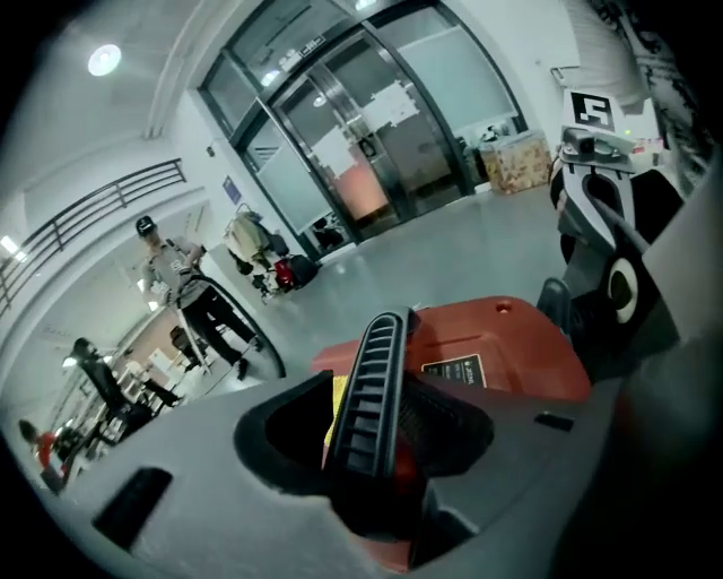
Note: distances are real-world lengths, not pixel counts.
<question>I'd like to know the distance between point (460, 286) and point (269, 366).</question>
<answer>1.38 metres</answer>
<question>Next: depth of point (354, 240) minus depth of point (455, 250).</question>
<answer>1.51 metres</answer>
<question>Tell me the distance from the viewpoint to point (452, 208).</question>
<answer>1.69 metres</answer>
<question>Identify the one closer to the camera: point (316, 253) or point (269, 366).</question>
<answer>point (269, 366)</answer>
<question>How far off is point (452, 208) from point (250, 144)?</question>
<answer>3.27 metres</answer>
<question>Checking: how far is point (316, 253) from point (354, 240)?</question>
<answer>0.90 metres</answer>
